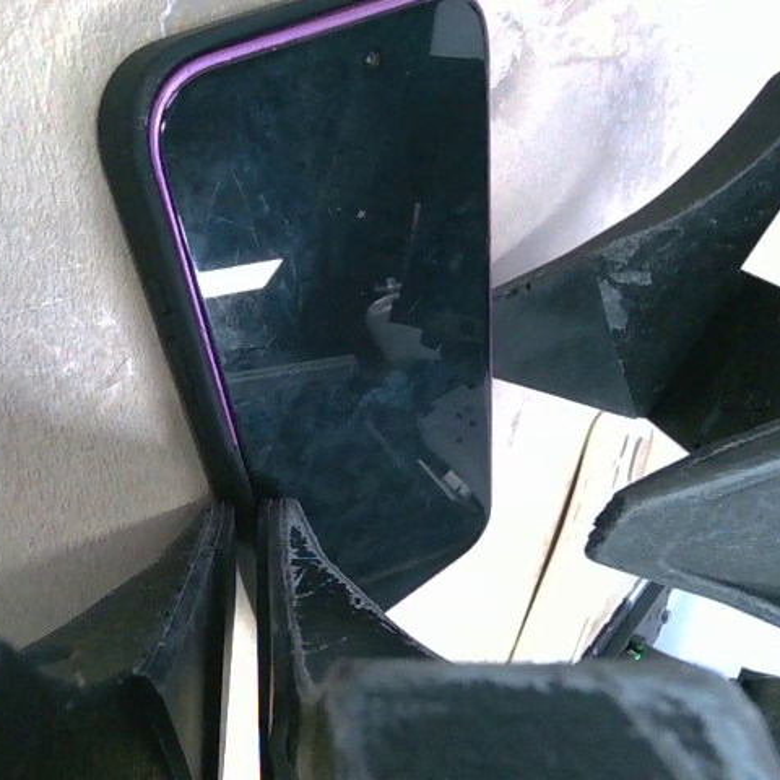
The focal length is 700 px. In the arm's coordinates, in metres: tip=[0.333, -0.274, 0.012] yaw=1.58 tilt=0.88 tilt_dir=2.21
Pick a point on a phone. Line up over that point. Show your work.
Phone: at (335, 275)
Where the gripper would land: (224, 501)
Gap right in the picture ~ 0.011 m
Gap up in the picture ~ 0.051 m
Picture right, in the arm's axes = (cos(yaw), sin(yaw)) = (cos(1.58), sin(1.58)) = (-0.009, 1.000)
Picture up, in the arm's axes = (-sin(yaw), cos(yaw)) = (-1.000, -0.009)
Move = gap right * picture right + gap up * picture up = 0.011 * (-0.009, 1.000) + 0.051 * (-1.000, -0.009) = (-0.051, 0.011) m
New position = tip + move = (0.333, -0.274) + (-0.051, 0.011) = (0.282, -0.263) m
Distance to move = sqrt((-0.051)**2 + 0.011**2) = 0.052 m
Already lined up (within 0.02 m)? 0.052 >= 0.02, so no
